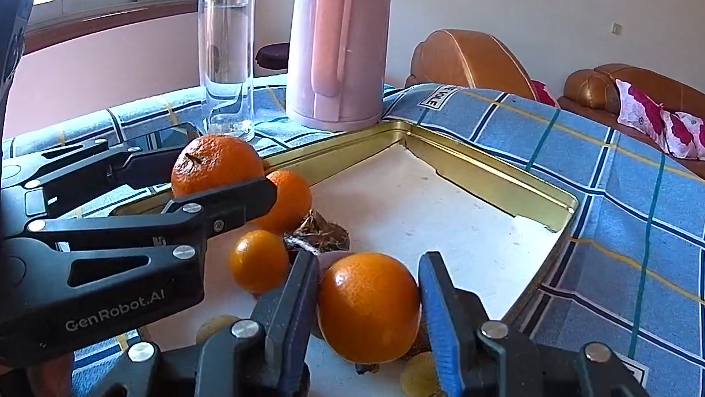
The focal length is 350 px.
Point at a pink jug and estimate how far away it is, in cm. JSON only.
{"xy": [338, 50], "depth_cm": 36.3}
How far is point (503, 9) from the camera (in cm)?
220.2
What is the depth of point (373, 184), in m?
0.31
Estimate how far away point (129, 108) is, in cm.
39.7
